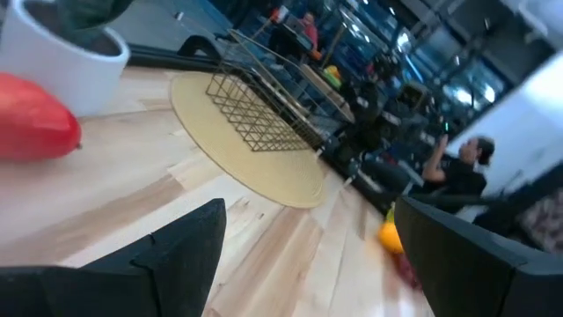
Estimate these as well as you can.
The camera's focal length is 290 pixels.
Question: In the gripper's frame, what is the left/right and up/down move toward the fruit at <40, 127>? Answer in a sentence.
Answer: Correction is 19.0 cm left and 0.8 cm up.

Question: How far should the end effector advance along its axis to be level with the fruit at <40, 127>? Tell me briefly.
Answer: Looks like 10.6 cm.

